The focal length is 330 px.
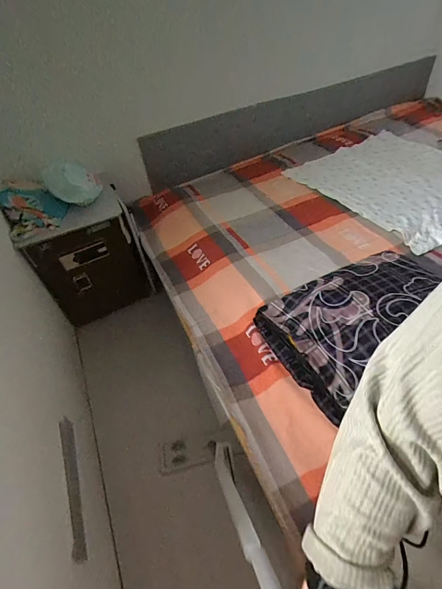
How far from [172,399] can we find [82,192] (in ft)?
3.267

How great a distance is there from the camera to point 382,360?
0.321m

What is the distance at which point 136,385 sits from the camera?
1.364 metres

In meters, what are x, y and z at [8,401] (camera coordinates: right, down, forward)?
(-0.747, 0.378, 1.156)

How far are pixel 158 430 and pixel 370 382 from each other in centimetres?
116.4

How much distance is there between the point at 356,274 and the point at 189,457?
36.89 inches

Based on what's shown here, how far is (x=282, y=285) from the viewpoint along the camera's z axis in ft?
4.222

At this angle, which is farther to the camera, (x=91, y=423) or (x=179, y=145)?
(x=179, y=145)

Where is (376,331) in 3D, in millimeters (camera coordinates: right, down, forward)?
(400, 96, 847)

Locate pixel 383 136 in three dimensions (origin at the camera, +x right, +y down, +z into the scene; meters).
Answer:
(1.003, -0.977, 2.024)

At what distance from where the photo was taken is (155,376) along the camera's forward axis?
1.387 m

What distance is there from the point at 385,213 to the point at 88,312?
1.534 metres

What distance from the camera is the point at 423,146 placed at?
70.78 inches

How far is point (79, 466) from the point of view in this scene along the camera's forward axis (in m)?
1.108

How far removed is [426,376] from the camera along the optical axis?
0.252 meters

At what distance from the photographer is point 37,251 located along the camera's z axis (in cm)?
146.0

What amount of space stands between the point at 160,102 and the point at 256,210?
2.026 ft

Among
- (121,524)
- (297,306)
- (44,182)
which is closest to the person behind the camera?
(297,306)

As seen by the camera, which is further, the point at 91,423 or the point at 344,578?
the point at 91,423

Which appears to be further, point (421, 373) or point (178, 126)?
point (178, 126)

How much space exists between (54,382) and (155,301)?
516 mm

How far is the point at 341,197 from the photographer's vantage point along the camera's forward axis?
65.50 inches

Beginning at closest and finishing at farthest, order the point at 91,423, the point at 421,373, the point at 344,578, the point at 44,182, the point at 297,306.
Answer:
the point at 421,373, the point at 344,578, the point at 297,306, the point at 91,423, the point at 44,182
